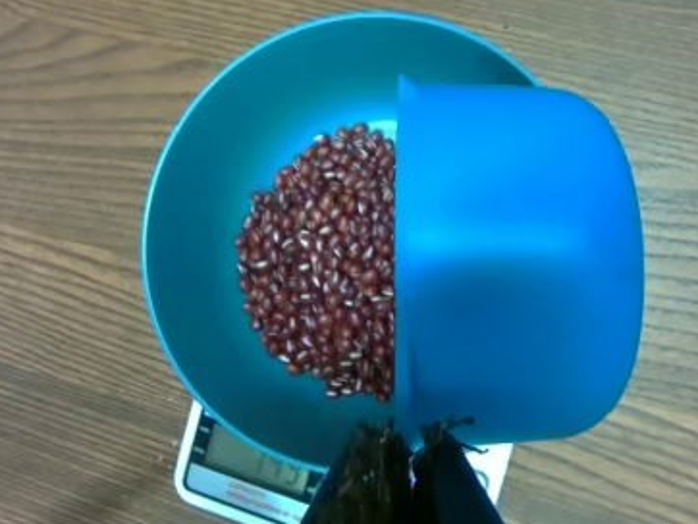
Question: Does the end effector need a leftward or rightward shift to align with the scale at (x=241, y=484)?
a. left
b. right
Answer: a. left

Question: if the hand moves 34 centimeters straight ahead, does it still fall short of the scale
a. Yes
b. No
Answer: b. No

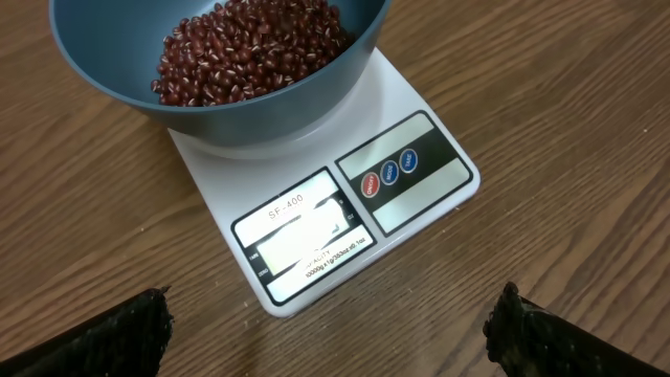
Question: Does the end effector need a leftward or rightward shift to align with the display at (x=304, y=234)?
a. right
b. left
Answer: b. left

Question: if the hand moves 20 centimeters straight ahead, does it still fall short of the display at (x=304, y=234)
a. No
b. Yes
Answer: a. No

